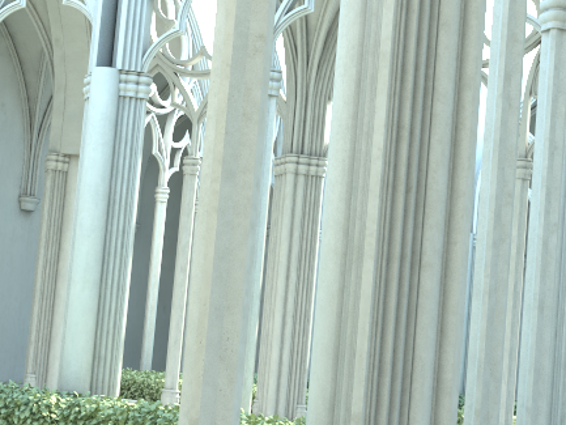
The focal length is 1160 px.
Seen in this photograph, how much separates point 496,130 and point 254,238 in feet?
11.1

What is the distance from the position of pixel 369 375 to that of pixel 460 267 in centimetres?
63

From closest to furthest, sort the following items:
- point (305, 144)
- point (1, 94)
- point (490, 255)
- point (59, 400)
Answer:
point (490, 255), point (59, 400), point (305, 144), point (1, 94)

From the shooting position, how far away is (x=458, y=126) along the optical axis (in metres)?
5.12

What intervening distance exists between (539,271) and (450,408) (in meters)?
3.03

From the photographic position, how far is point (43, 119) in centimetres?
2316

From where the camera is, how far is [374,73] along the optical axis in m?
5.03

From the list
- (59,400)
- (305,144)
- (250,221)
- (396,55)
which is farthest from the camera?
(305,144)

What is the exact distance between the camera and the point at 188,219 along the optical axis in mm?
16212

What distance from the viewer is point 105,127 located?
11.1 m

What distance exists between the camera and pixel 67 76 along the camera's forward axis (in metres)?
17.1

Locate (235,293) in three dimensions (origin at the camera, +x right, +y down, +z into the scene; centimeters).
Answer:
(-15, 25, 360)

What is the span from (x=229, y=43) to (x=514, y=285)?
11.0 meters

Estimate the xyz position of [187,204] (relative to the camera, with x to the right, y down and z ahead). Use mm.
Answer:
(-1342, -109, 16210)

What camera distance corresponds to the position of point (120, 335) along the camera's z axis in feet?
36.3

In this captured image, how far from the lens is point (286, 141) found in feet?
51.5

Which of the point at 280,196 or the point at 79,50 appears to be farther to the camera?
the point at 79,50

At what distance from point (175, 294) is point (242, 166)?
41.2 feet

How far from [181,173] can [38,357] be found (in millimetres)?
12648

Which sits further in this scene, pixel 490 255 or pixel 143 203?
pixel 143 203

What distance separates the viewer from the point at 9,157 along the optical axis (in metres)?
22.6

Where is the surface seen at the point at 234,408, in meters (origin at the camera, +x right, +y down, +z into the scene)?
(-0.15, 0.61, 3.57)

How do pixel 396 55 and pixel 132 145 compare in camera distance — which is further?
pixel 132 145
